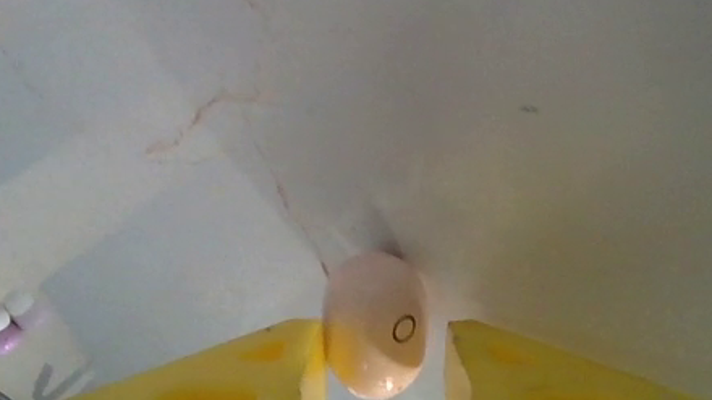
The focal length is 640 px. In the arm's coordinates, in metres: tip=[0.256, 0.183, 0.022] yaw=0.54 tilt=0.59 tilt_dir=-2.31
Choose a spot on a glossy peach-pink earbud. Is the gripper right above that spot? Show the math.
Glossy peach-pink earbud: at (379, 324)
Going straight down, the gripper lands at: (386, 349)
Offset right in the image ≈ -0.001 m
Offset up in the image ≈ 0.006 m
Image right, in the arm's axes = (cos(yaw), sin(yaw)) = (cos(0.54), sin(0.54)) = (0.858, 0.514)
Image up, in the arm's axes = (-sin(yaw), cos(yaw)) = (-0.514, 0.858)
Move = offset right × image right + offset up × image up = -0.001 × (0.858, 0.514) + 0.006 × (-0.514, 0.858) = (-0.004, 0.005) m
New position = tip + move = (0.256, 0.183) + (-0.004, 0.005) = (0.252, 0.188) m
Length of the move = √((-0.004)² + 0.005²) = 0.006 m
Lined up (within 0.02 m)? 0.006 < 0.02, so yes
